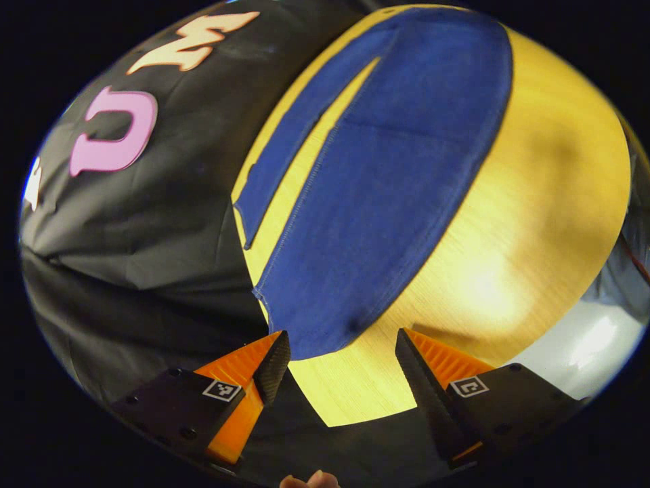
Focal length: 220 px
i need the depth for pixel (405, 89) Roughly 17.9 cm from the viewpoint.
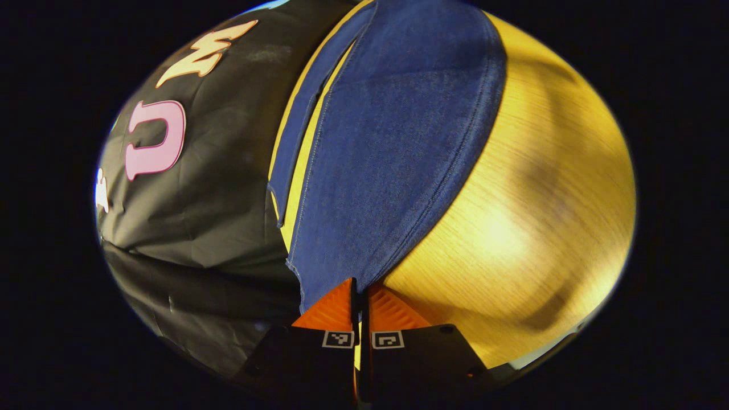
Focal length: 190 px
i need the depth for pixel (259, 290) Roughly 56.7 cm from the viewpoint.
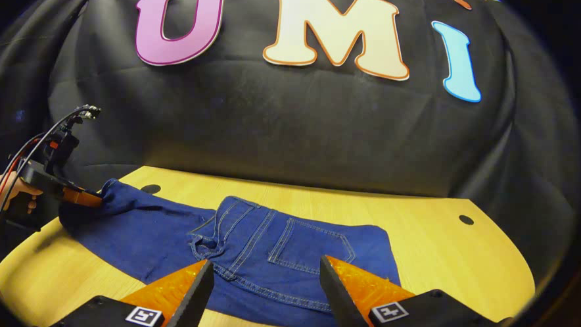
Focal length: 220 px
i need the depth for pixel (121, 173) Roughly 56.8 cm from the viewpoint.
